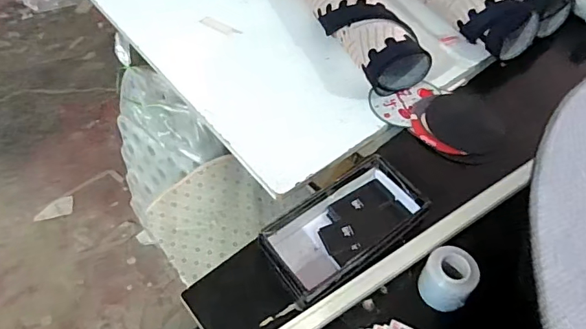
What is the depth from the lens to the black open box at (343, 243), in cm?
64.0
